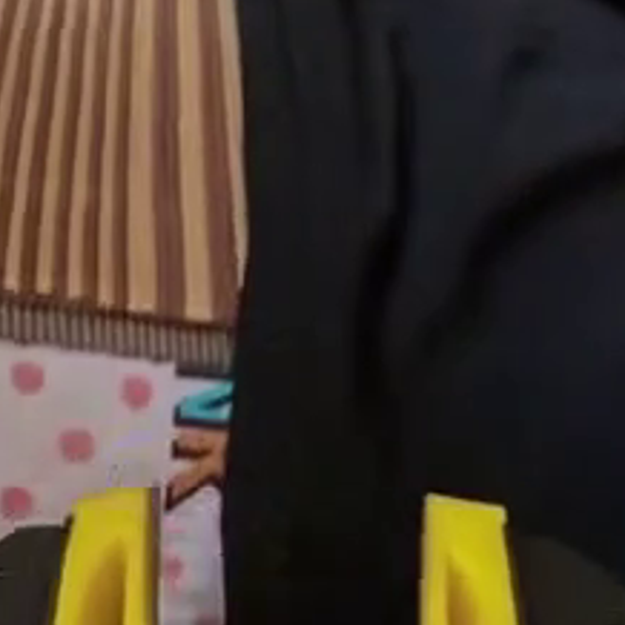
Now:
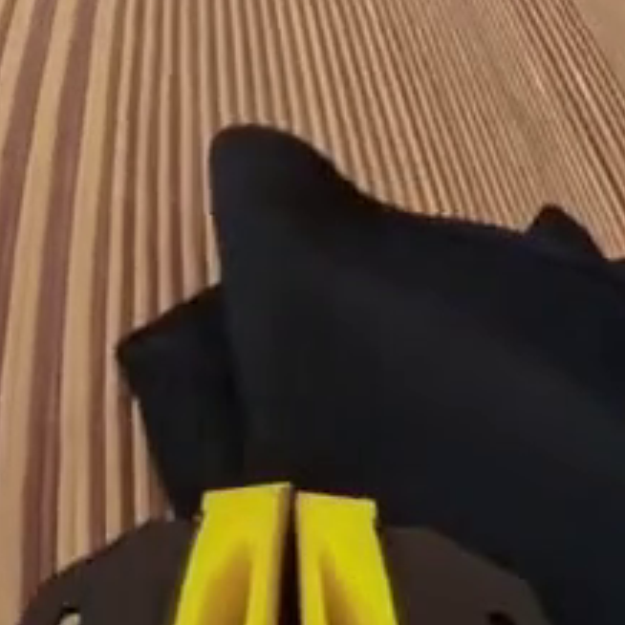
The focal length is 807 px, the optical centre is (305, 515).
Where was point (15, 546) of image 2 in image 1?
[199, 91]
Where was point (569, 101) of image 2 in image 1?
out of view
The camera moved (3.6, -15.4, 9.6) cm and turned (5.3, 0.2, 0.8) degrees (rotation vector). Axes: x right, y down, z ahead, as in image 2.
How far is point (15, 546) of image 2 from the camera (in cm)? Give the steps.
In image 1: (199, 91)
Lens distortion: too large to triangulate
Depth: about 22.5 cm
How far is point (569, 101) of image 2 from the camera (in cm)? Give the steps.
In image 1: out of view, so can't triangulate
Depth: about 53.4 cm
